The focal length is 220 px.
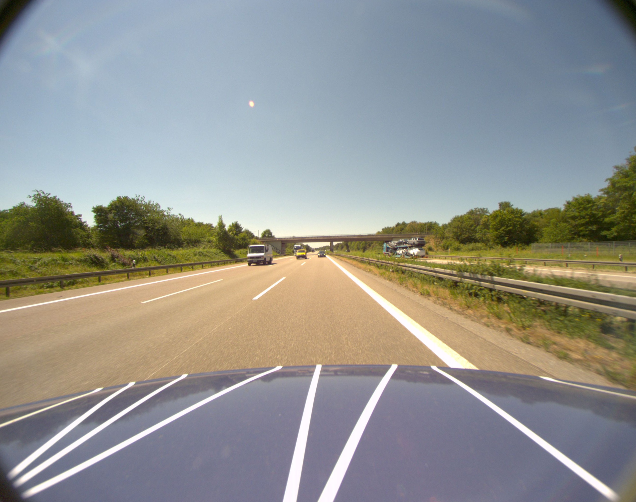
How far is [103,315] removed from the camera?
654 centimetres

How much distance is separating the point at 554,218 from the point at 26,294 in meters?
88.8

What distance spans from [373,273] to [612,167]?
124 feet

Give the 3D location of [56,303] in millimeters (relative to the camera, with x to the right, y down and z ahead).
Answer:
(-10005, 1911, 8514)

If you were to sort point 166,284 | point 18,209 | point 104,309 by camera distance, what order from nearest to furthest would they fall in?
point 104,309
point 166,284
point 18,209

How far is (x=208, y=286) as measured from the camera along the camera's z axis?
11.5 meters

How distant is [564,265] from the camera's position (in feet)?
75.8

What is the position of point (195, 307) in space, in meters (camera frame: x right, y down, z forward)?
(-3.97, 1.71, 7.15)

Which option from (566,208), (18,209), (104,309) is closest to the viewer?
(104,309)

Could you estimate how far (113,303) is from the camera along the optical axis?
8.18 m

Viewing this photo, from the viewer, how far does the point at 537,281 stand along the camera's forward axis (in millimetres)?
4675

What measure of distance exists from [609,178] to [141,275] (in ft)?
180

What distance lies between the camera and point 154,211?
48.2 metres

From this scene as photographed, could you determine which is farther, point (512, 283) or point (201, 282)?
point (201, 282)

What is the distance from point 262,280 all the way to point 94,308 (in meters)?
6.87

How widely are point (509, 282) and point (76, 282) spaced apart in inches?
844

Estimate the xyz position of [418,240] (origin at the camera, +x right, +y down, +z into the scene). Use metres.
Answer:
(17.38, -2.27, 38.94)

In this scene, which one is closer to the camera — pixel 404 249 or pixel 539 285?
pixel 539 285

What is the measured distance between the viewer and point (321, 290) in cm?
917

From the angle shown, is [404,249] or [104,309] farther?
[404,249]

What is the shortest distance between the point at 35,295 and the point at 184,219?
52.2 m

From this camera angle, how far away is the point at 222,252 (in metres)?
39.4

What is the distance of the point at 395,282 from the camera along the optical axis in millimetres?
10165
